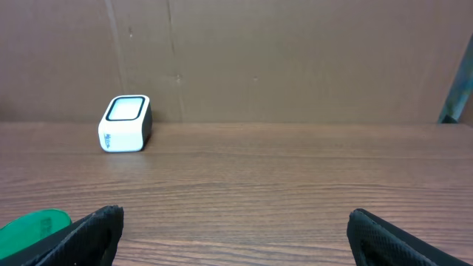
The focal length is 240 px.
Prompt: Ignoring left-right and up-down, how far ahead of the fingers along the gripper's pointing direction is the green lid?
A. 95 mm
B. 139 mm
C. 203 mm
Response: A

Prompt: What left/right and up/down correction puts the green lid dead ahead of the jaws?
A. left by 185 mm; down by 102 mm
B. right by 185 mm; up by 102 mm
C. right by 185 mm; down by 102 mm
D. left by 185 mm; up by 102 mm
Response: A

